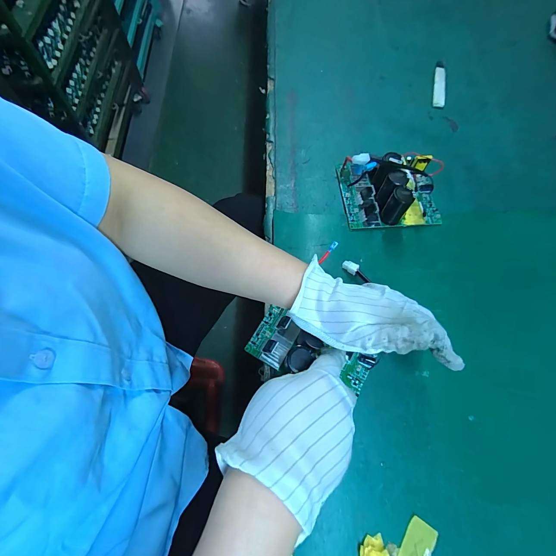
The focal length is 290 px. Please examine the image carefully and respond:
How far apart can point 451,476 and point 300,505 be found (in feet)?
0.76

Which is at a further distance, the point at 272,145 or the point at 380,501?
the point at 272,145

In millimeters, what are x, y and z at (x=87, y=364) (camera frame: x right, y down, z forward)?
(-136, 61, 207)

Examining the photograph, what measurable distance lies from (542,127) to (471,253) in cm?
33.8

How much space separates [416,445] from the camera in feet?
1.03

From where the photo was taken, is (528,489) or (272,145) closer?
(528,489)

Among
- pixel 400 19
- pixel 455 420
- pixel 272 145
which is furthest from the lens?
pixel 400 19

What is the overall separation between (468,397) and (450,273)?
0.531 feet

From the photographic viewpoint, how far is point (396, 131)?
0.51 m

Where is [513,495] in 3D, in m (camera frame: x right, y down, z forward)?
(0.243, 0.224, 0.300)

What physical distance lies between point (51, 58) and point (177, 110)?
3.063 ft

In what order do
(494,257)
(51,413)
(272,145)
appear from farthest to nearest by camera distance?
(272,145) → (494,257) → (51,413)

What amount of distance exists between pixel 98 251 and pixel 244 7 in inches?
93.47

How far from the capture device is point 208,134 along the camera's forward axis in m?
1.75

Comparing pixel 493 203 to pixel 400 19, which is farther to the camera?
pixel 400 19

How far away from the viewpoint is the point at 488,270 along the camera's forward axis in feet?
1.36

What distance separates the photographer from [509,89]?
0.57 m

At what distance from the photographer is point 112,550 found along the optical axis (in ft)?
0.92

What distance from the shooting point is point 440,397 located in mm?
336

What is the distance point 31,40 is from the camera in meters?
0.82

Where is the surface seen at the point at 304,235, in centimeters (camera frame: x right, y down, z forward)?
(3.7, -5.9, 40.9)

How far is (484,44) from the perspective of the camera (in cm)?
61.9

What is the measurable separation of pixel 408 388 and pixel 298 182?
325 millimetres
